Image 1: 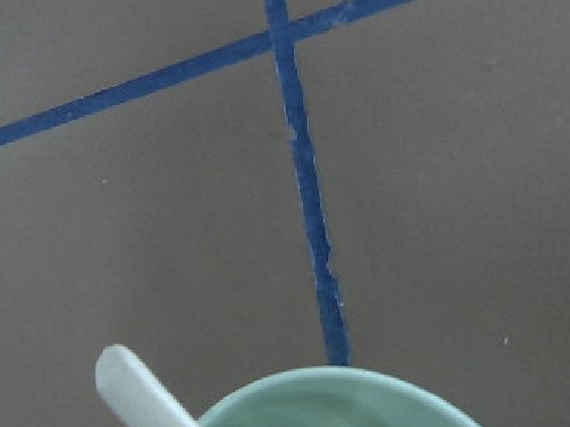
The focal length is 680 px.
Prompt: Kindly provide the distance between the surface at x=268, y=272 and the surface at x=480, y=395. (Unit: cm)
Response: 9.7cm.

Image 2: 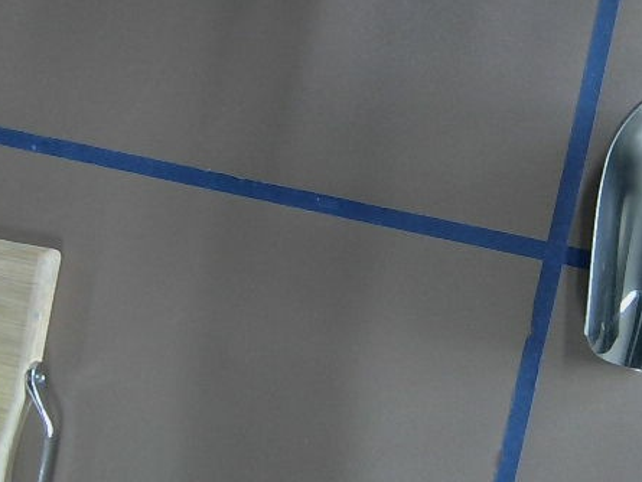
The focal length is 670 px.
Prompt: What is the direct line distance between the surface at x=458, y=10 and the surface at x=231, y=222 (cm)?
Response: 16.6cm.

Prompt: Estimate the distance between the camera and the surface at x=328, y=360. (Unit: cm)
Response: 35.9cm.

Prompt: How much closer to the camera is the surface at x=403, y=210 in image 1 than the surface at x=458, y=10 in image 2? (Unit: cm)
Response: 8.3cm.

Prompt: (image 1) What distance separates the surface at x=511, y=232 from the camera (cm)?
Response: 24.9cm.

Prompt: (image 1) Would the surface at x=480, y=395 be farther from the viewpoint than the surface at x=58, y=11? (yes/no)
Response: No.

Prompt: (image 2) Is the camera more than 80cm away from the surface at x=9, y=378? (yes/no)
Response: No.

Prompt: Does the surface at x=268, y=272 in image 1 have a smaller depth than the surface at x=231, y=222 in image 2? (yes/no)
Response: Yes.

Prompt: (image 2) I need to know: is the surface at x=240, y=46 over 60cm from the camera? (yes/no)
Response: No.

